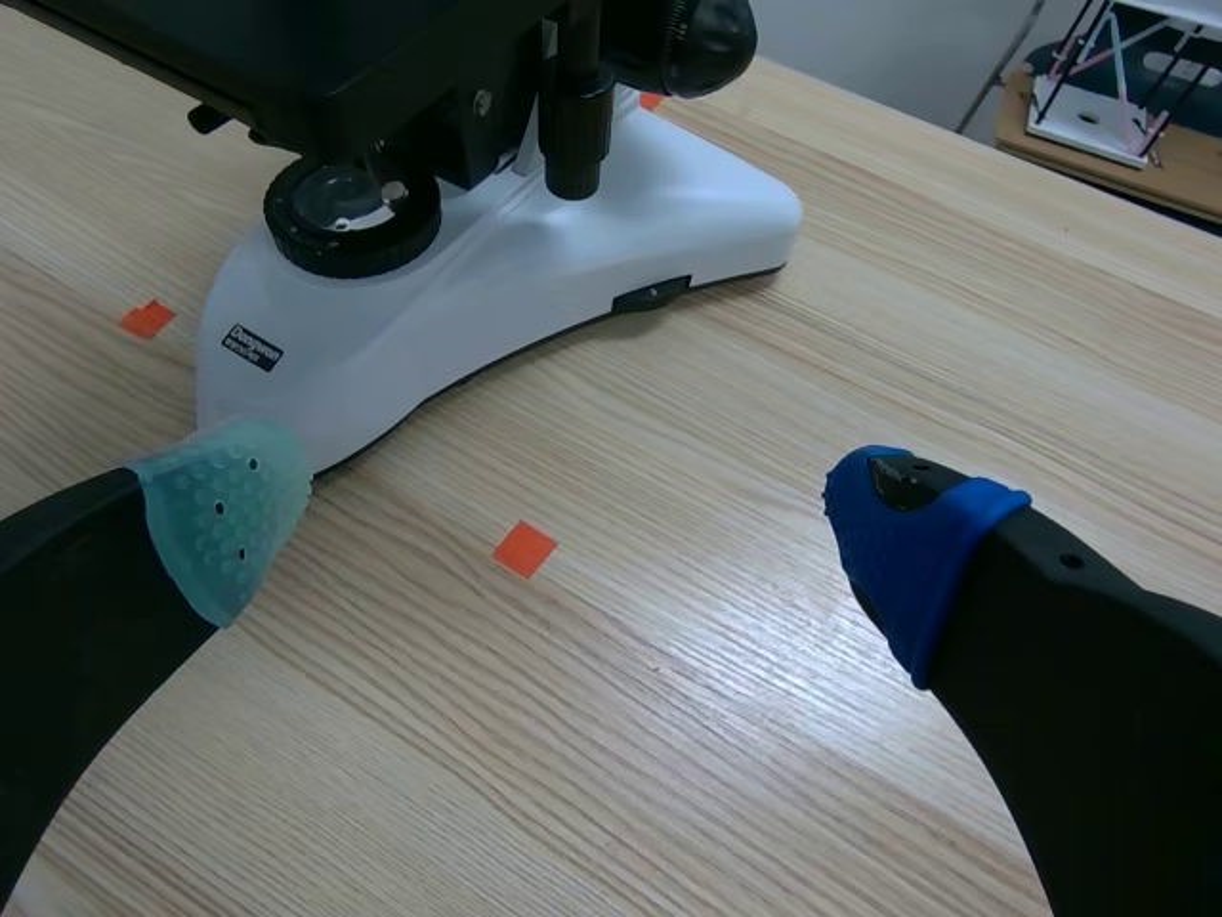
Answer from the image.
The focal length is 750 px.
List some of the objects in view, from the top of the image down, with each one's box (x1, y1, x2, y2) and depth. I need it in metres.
- white metal frame: [1027, 0, 1222, 168]; 0.957 m
- black and white microscope: [4, 0, 802, 472]; 0.305 m
- orange tape square: [120, 300, 176, 340]; 0.348 m
- orange tape square: [493, 522, 558, 579]; 0.305 m

